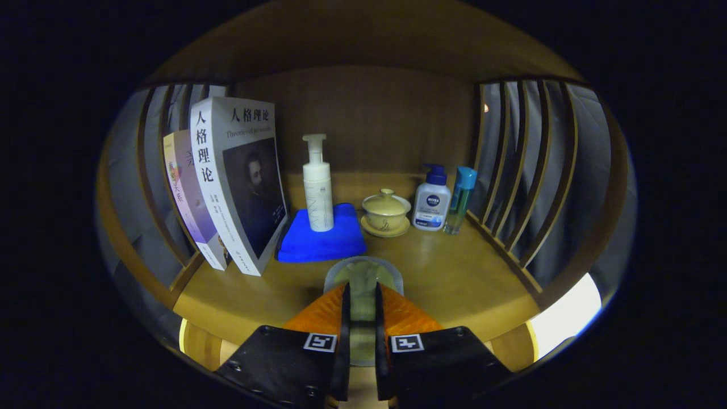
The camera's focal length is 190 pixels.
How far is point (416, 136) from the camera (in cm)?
32.8
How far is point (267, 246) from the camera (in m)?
0.25
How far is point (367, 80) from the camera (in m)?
0.26
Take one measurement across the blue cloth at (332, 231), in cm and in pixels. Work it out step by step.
Real size ≈ 12.5 cm
Edge pixels: (282, 239), (360, 228)
Size in pixels = √((360 - 282)² + (239 - 228)²) = 79 px
